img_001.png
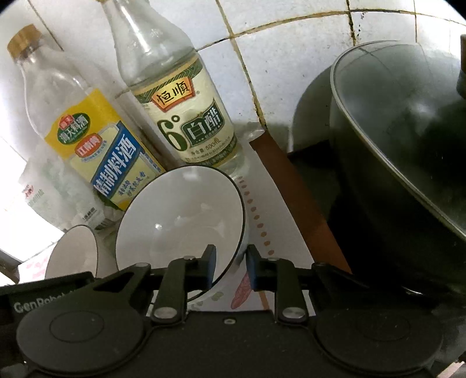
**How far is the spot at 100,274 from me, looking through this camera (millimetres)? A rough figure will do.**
It's about 167 millimetres away.

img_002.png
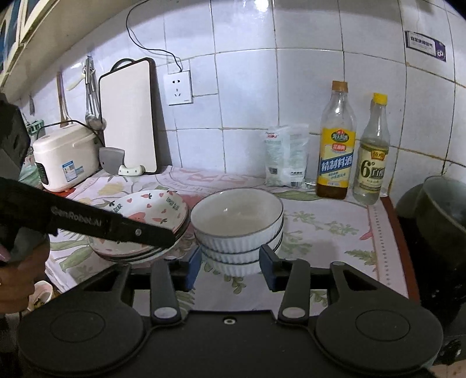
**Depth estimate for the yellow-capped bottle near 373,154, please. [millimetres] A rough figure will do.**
369 millimetres or so.

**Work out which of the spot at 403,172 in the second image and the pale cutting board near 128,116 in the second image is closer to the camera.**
That's the spot at 403,172 in the second image.

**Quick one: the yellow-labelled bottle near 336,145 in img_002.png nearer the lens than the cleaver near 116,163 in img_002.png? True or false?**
true

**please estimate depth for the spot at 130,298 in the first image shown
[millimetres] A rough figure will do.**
62 millimetres.

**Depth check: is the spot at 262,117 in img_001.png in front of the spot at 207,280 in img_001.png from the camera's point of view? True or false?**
false

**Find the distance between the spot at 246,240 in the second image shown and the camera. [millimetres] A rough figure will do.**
Approximately 227 millimetres.

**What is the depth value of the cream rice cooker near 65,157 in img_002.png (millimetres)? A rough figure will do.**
About 581 millimetres.

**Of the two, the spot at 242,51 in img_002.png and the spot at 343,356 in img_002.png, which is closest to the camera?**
the spot at 343,356 in img_002.png

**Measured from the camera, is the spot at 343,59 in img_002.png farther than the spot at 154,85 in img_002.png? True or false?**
false

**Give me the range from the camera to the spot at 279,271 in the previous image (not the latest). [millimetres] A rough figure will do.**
84 millimetres from the camera.

